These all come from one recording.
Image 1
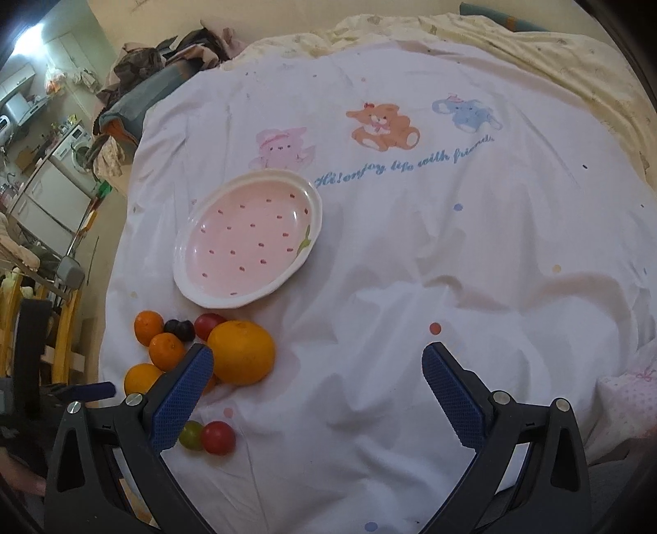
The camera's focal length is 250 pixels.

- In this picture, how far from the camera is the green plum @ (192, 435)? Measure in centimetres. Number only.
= 17.1
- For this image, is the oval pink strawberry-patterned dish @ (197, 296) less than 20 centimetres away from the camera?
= No
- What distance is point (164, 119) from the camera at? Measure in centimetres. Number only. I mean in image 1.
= 44.7
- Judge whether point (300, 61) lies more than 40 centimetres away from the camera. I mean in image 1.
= Yes
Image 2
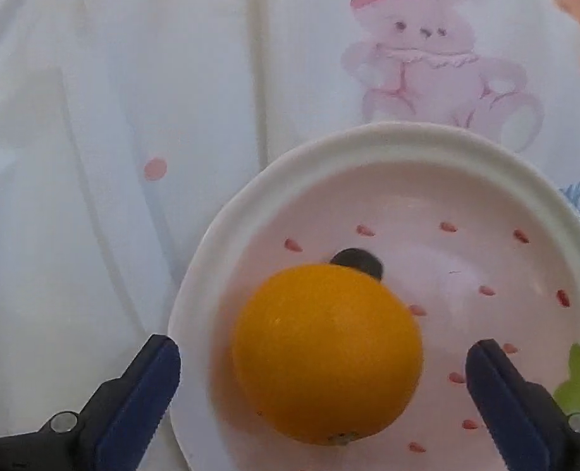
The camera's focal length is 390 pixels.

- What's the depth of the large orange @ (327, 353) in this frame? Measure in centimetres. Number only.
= 10.4
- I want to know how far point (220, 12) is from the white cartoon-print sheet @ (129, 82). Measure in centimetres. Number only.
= 6.0
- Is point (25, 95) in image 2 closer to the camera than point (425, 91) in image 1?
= Yes
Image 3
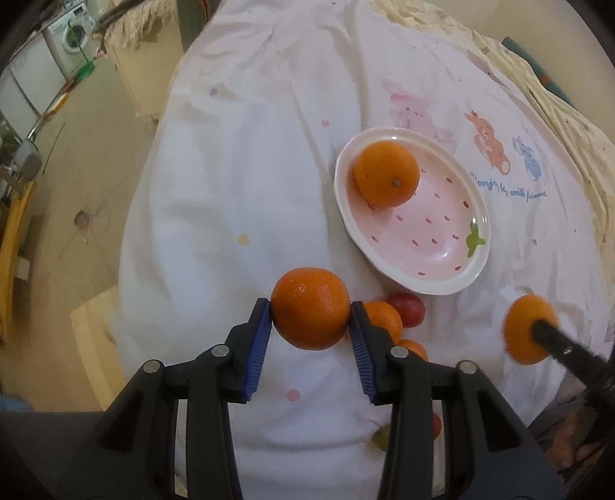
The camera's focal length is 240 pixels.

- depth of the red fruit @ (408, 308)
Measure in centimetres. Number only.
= 18.6
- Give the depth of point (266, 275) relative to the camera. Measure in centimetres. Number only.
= 17.9
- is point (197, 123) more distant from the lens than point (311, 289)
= Yes
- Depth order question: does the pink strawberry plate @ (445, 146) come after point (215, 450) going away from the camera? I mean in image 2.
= Yes
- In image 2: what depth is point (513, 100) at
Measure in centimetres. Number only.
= 18.0
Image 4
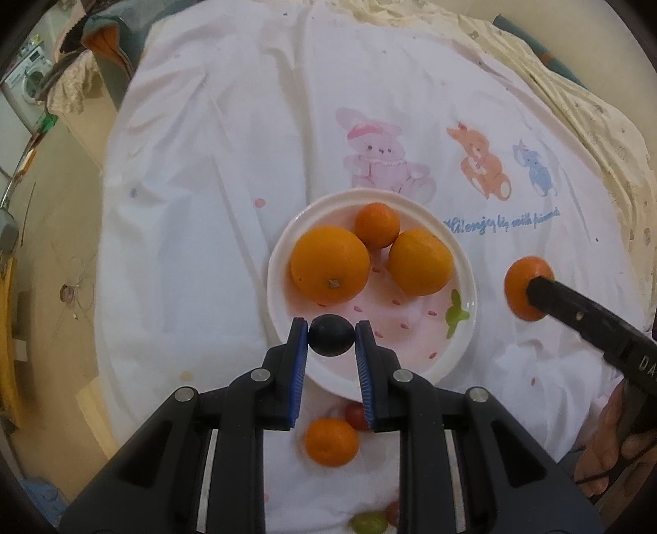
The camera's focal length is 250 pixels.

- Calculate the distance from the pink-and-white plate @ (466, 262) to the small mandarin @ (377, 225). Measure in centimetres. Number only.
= 10.5
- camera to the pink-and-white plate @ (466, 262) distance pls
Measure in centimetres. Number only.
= 23.2
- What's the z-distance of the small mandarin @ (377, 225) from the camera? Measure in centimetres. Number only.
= 21.8
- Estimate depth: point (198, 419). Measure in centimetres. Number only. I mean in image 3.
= 4.6
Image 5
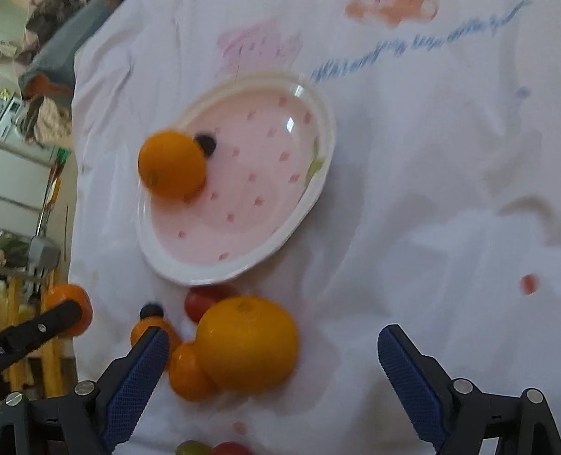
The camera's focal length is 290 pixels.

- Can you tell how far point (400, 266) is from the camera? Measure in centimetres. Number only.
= 14.6
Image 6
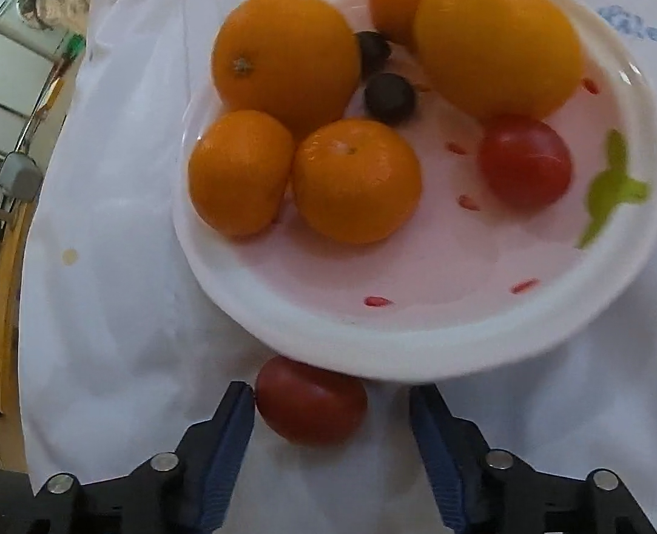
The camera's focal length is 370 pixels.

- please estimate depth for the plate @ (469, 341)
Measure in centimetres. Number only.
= 9.4
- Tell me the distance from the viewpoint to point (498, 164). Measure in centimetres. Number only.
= 10.6
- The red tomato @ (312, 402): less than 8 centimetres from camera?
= No
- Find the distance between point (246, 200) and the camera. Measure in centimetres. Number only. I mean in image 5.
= 22.5
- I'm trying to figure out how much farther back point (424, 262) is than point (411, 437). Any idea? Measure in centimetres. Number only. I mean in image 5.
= 3.7
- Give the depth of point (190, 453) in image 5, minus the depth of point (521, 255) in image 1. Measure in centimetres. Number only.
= -5.3
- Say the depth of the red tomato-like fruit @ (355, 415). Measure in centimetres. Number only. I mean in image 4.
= 17.8
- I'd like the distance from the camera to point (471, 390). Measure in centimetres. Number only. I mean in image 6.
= 10.8
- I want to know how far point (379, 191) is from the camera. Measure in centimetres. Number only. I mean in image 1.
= 27.4
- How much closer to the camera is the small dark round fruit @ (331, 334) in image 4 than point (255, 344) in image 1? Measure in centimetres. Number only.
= 8.8
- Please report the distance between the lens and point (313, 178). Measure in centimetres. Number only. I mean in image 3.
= 21.5
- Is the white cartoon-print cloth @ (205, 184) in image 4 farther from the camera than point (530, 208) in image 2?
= Yes
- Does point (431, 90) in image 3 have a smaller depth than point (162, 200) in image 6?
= No
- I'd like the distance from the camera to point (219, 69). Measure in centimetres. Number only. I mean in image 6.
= 12.5
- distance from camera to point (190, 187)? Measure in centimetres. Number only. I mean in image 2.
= 16.0
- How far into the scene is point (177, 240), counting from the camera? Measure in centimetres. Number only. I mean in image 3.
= 16.6
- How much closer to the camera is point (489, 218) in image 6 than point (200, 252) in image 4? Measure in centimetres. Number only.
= 7.7
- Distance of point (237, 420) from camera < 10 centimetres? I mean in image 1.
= No
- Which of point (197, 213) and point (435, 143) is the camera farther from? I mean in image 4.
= point (435, 143)
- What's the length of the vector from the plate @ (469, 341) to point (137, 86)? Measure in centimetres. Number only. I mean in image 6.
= 23.0
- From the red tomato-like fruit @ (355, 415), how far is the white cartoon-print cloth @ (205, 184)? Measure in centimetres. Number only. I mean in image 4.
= 24.8
